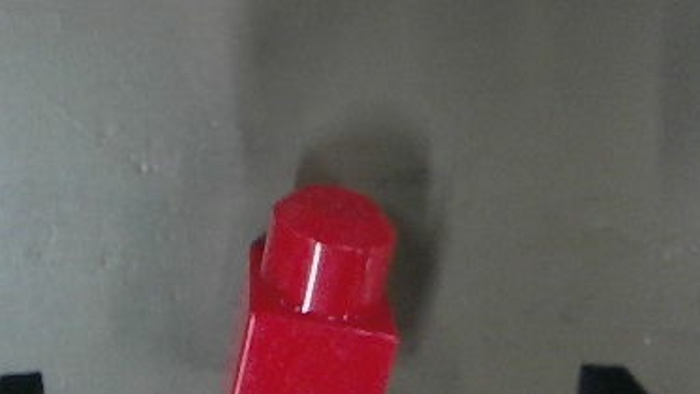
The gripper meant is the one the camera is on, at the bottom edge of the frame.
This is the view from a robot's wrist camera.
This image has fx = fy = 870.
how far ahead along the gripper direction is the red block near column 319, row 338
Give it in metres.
The red block near column 319, row 338: 0.016 metres.

